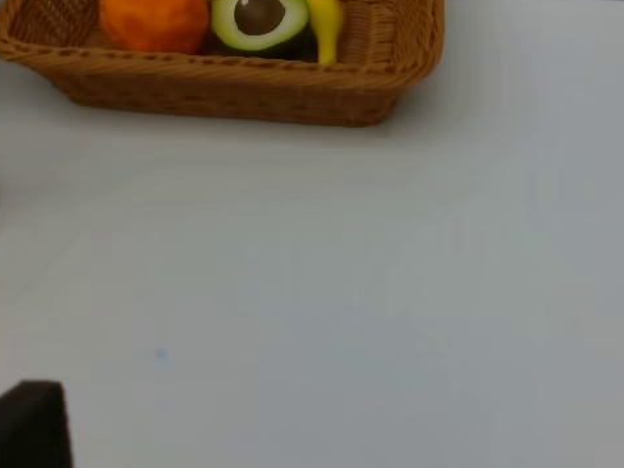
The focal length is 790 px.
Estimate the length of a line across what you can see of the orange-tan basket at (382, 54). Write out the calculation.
Physical size ≈ 30.0 cm
Edges: (2, 4), (443, 26)
Apparent size = √((443 − 2)² + (26 − 4)²) = 442 px
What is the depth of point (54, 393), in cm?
11.3
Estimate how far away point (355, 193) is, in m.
0.52
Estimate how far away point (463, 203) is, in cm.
51.3
